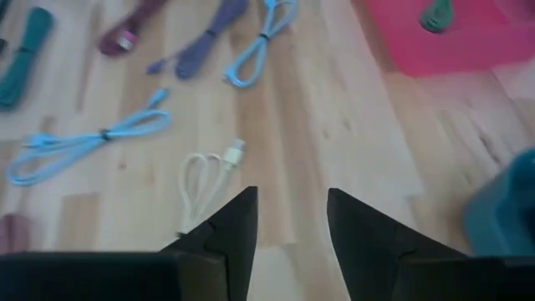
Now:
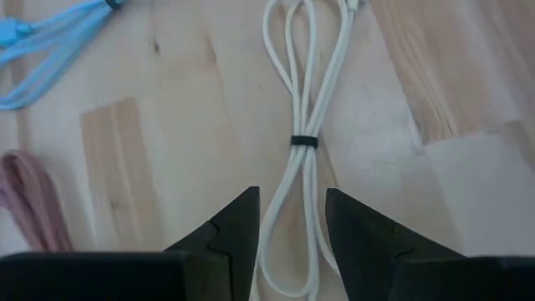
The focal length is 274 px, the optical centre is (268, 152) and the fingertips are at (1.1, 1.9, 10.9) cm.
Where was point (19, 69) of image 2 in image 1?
[36, 164]
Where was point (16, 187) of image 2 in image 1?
[8, 235]
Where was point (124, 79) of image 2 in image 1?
[97, 180]
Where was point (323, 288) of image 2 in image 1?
out of view
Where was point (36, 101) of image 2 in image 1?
[37, 184]
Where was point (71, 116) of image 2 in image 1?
[56, 197]
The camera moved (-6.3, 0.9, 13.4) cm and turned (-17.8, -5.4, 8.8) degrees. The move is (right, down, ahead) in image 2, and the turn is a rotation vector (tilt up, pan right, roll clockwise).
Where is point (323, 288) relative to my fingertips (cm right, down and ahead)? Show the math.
Match in image 1: out of view, so can't triangulate
Depth ≈ 12.8 cm
Right of the camera = (x - centre x) * depth / focal length = (323 - 268) * 12.8 / 274 = 2.6 cm
Down from the camera = (y - centre y) * depth / focal length = (288 - 152) * 12.8 / 274 = 6.4 cm
From the fingertips = (right, down, depth) - fingertips = (2.6, 6.4, 12.8) - (1.1, 1.9, 10.9) = (1.5, 4.5, 1.9) cm
Between the fingers? no
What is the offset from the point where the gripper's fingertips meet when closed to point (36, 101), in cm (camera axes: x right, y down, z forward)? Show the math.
Match in image 1: (37, 184)
Lens distortion: small
Without the rotation = (37, 184) rotated by (17.8, 5.4, -8.8) degrees = (80, 130)
Shift in x = 80 - 36 = 44 px
Pixels from centre = 80 - 268 = -188 px
Depth = (focal length * move right - pixels from centre * move ahead) / shift = (274 * (-6.3) - (-188) * 13.4) / 44 = (-1726.2 - (-2519.2)) / 44 = 793 / 44 = 18.0 cm
Right of the camera ≈ -15.5 cm
Down from the camera ≈ -3.4 cm
From the fingertips = (right, down, depth) - fingertips = (-15.5, -3.4, 18.0) - (1.1, 1.9, 10.9) = (-16.6, -5.3, 7.1) cm
Between the fingers? no
